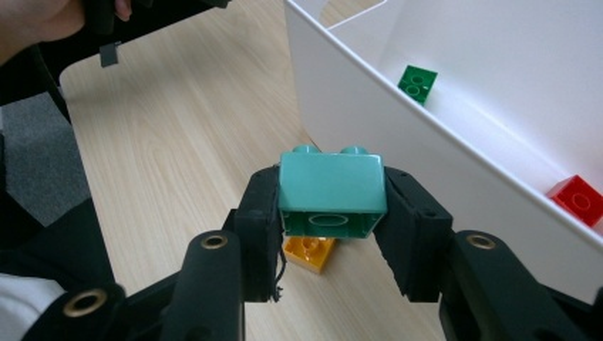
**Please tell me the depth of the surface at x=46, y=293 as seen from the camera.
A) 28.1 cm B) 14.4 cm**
A

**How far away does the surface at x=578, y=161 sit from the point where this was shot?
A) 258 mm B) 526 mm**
A

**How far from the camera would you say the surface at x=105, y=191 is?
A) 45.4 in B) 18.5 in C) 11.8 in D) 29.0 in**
C

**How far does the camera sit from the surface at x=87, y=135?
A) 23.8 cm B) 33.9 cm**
B

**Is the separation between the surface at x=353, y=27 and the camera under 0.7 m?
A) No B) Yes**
B

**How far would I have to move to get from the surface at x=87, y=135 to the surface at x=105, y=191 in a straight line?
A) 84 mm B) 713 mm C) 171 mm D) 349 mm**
A

